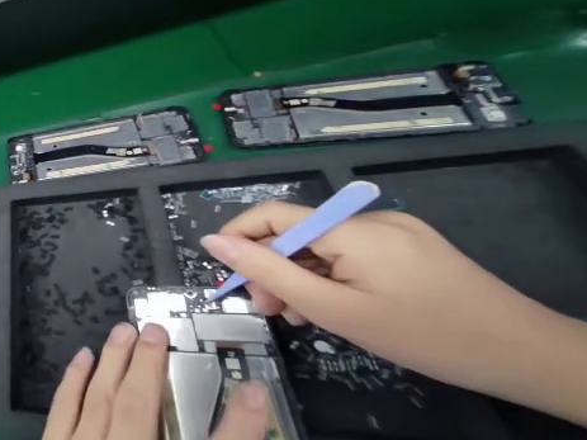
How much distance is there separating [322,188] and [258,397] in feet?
0.58

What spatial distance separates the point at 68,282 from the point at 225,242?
13.8cm

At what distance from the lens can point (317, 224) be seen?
23.5 centimetres

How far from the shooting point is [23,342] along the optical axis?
0.902ft

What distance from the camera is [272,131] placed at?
37.9 cm

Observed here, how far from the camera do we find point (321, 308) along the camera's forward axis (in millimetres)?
242

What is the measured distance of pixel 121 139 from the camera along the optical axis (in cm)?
35.1

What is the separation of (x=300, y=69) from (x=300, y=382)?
1.003 feet

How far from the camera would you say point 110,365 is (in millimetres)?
248

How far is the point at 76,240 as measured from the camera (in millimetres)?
308

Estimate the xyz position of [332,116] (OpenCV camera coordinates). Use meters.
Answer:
(0.033, -0.104, 0.390)

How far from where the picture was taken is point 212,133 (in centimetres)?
37.3

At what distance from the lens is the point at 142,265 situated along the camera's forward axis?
1.030 feet

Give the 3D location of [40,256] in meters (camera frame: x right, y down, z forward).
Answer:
(-0.164, 0.050, 0.297)

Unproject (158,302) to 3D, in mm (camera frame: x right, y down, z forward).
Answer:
(-70, 73, 283)

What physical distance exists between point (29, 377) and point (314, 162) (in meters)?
0.28
